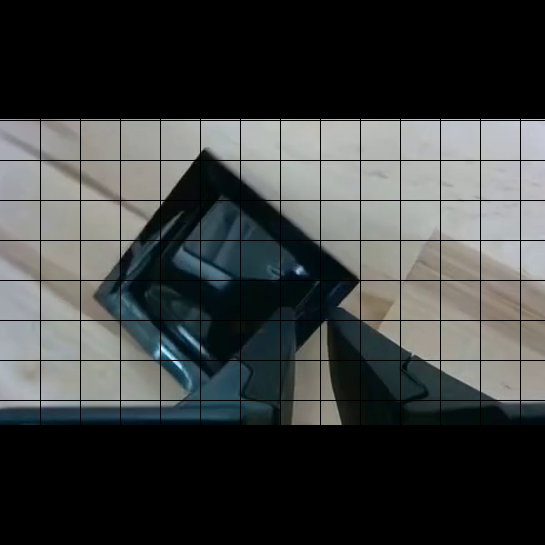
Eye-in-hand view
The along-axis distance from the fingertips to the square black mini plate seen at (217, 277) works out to 2.8 centimetres.
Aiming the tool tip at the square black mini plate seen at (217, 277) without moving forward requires 3.4 centimetres left and 0.4 centimetres up.
